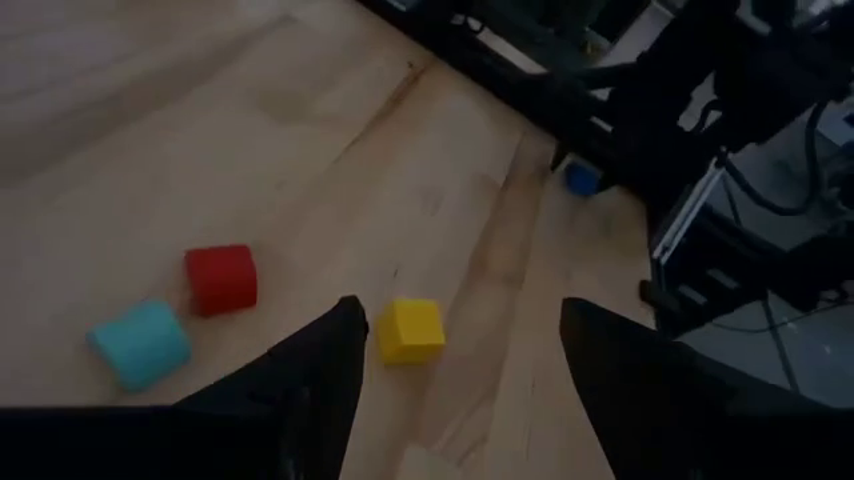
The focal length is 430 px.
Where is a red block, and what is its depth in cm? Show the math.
Position in the image: (220, 266)
Endpoints: (216, 247), (229, 311)
Size in the image = √((229 − 216)² + (311 − 247)²) = 65 px
Physical size ≈ 3.6 cm
Depth = focal length × physical size ÷ size in the image = 430 × 3.6 ÷ 65 = 23.8 cm
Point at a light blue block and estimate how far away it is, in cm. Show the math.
Position in the image: (140, 342)
Endpoints: (124, 315), (164, 375)
Size in the image = √((164 − 124)² + (375 − 315)²) = 72 px
Physical size ≈ 3.3 cm
Depth = focal length × physical size ÷ size in the image = 430 × 3.3 ÷ 72 = 19.7 cm
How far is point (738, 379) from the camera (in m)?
0.065
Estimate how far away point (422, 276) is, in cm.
31.8
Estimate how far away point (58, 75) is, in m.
0.274
